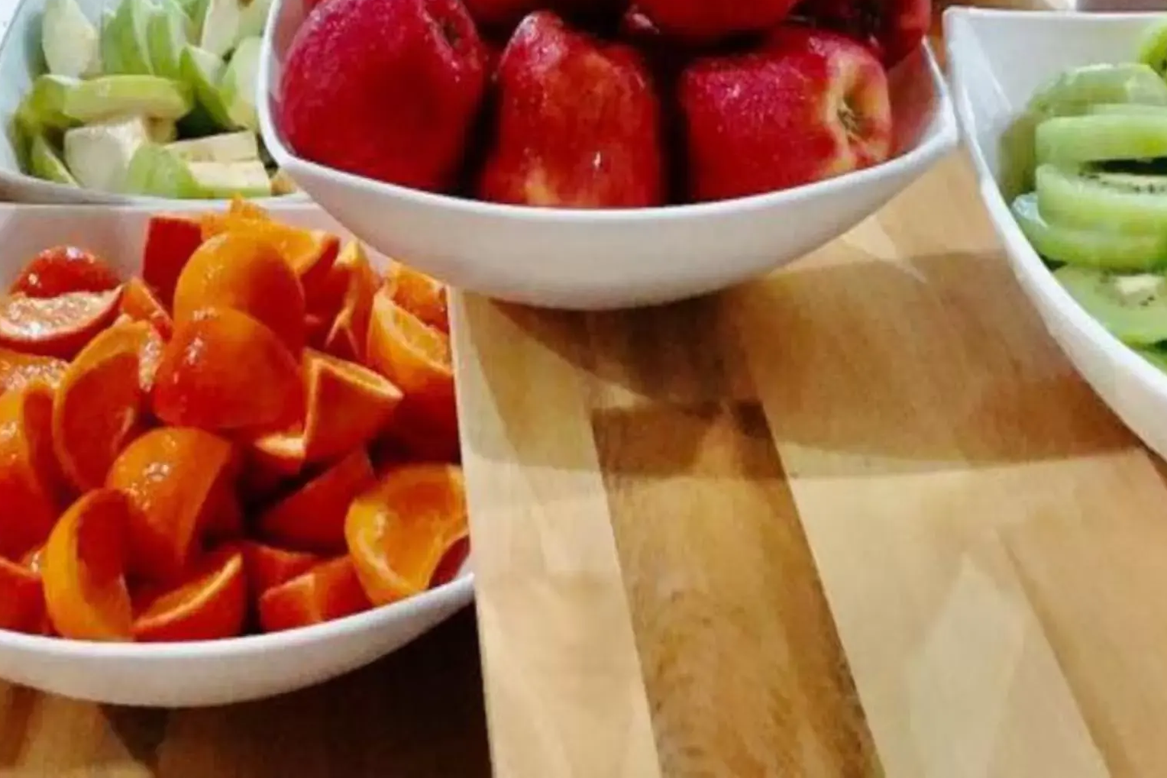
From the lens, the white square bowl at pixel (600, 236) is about 0.92 m away.
